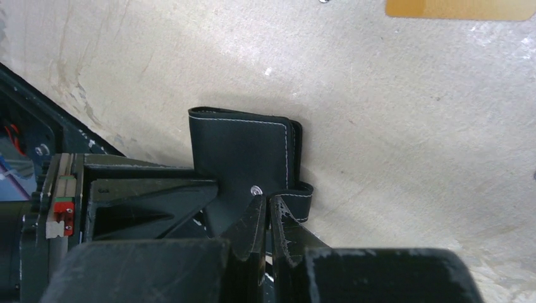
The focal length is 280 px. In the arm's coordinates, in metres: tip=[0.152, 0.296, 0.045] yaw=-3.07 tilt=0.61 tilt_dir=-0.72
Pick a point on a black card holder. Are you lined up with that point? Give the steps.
Black card holder: pixel (246, 144)
Spot straight below the gripper: (288, 183)
Offset right in the picture ≈ -0.028 m
Offset up in the picture ≈ 0.021 m
Picture right, in the arm's axes = (cos(yaw), sin(yaw)) = (cos(-3.07), sin(-3.07)) = (-0.997, -0.072)
Picture up, in the arm's axes = (-sin(yaw), cos(yaw)) = (0.072, -0.997)
Move = offset right · picture right + offset up · picture up = -0.028 · (-0.997, -0.072) + 0.021 · (0.072, -0.997) = (0.029, -0.019) m
New position = tip + move = (0.152, 0.296) + (0.029, -0.019) = (0.181, 0.277) m
Distance to move = √(0.029² + (-0.019)²) = 0.035 m
Lined up (within 0.02 m)? 0.035 ≥ 0.02, so no
